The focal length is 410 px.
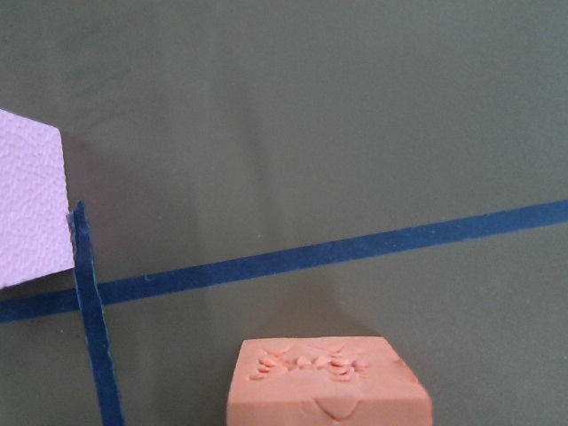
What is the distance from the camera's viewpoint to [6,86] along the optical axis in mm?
177

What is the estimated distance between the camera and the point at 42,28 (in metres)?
0.177

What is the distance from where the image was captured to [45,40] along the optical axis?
177mm

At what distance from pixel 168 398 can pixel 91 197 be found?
9.4 cm

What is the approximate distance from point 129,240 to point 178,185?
3.2cm

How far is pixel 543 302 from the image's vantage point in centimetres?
18.3

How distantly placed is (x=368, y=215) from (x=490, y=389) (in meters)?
0.095

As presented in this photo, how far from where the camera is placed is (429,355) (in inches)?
7.17

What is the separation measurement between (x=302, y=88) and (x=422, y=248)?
0.088m

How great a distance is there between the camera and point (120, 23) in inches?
6.99

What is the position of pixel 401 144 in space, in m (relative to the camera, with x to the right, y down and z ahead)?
(0.051, -0.031, 0.180)

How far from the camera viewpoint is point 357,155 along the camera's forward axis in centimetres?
18.0

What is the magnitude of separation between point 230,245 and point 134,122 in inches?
2.67

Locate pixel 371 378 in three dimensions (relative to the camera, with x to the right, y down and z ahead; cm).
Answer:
(2.9, 5.4, 13.6)

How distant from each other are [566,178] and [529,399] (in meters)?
0.100

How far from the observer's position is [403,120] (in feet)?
0.591

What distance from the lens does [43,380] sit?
17.9cm

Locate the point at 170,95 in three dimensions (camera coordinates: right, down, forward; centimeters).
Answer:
(-4.9, -5.2, 17.9)
